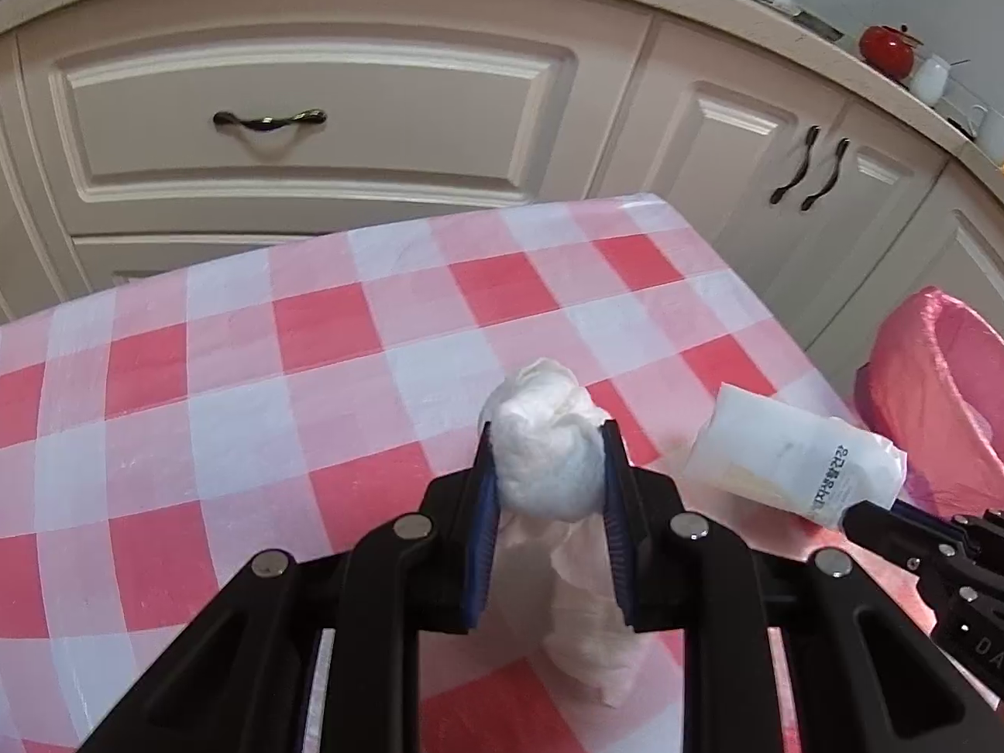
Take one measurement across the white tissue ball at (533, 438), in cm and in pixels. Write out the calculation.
Physical size ≈ 2.7 cm
Opposite edges: (490, 437), (601, 442)
Size in pixels = √((601 - 490)² + (442 - 437)²) = 111 px
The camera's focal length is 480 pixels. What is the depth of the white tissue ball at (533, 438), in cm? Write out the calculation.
Distance from the camera = focal length × physical size / size in pixels = 480 × 2.7 / 111 = 11.7 cm
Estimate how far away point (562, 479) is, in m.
0.109
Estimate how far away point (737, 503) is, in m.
0.234
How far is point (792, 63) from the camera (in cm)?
43.6
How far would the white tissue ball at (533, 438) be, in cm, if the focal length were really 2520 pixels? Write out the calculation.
Distance from the camera = focal length × physical size / size in pixels = 2520 × 2.7 / 111 = 61.3 cm
